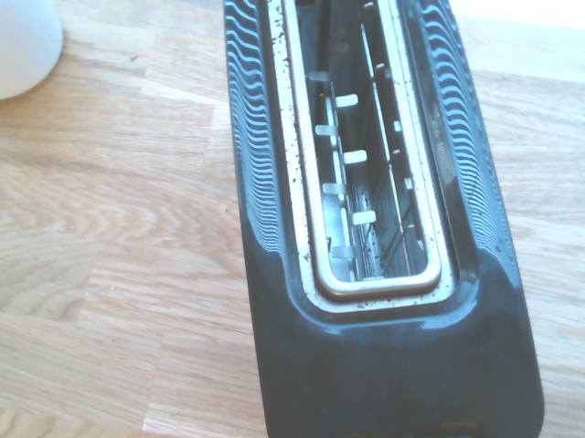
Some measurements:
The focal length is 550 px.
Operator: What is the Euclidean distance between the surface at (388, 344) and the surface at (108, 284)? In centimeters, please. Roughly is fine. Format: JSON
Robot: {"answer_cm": 20}
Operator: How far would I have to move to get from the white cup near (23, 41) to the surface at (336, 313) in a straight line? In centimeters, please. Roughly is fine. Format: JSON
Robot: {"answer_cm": 26}
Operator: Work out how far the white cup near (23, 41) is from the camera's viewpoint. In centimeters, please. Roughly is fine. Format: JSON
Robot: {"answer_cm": 31}
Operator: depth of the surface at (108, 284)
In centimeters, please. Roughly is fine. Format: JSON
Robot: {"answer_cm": 30}
